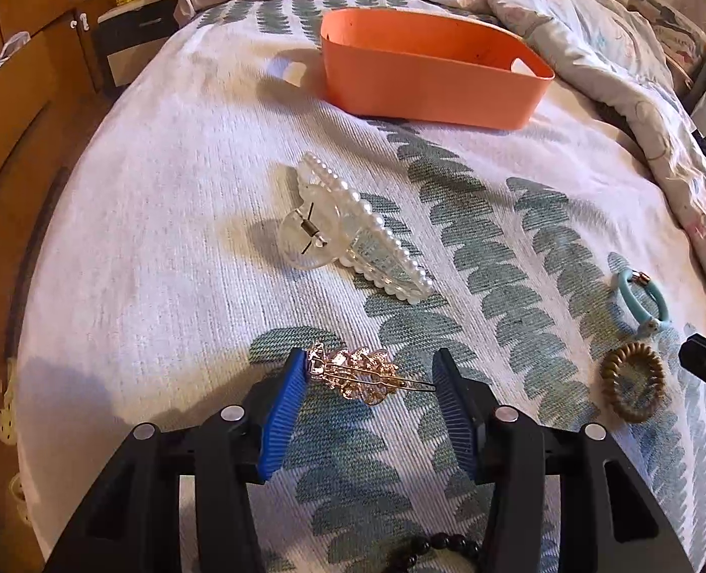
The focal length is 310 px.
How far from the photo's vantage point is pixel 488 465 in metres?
0.061

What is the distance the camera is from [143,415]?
109 mm

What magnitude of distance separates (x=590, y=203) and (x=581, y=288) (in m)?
0.076

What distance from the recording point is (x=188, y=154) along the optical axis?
0.179 metres

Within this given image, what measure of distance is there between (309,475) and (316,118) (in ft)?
0.747

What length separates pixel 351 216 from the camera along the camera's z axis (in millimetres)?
150

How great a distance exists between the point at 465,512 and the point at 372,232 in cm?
14.6

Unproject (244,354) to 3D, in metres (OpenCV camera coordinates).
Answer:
(-0.049, 0.031, 0.133)

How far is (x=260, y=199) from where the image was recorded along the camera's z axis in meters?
0.170

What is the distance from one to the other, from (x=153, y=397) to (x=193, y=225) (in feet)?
0.304

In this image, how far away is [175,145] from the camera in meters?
0.183

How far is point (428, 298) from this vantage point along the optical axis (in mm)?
165

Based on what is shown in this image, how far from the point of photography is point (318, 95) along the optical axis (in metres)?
0.219

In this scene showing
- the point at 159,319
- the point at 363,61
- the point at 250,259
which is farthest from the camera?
the point at 363,61

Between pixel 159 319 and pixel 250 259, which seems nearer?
pixel 159 319

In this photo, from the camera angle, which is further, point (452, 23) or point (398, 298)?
point (452, 23)

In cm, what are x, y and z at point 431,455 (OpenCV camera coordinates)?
(3.5, 7.8, 12.6)

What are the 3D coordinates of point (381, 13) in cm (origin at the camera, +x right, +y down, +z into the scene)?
(2.6, -27.9, 22.8)

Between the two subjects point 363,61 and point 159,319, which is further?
point 363,61

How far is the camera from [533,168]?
21.2 cm

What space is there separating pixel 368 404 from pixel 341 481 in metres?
0.039

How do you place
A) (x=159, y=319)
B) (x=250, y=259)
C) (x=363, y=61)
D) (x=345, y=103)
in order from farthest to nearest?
(x=345, y=103) → (x=363, y=61) → (x=250, y=259) → (x=159, y=319)

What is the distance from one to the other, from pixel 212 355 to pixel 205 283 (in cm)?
3.6
